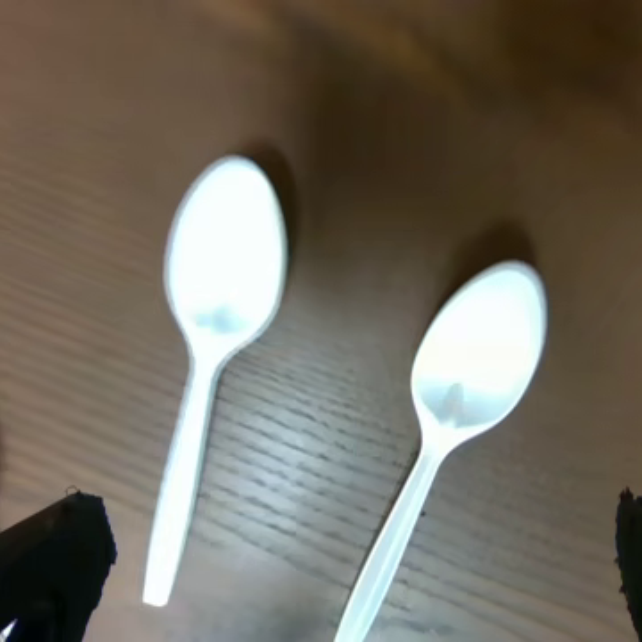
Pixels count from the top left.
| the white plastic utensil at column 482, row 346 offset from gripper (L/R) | right 4cm |
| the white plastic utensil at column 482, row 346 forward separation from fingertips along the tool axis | 9cm |
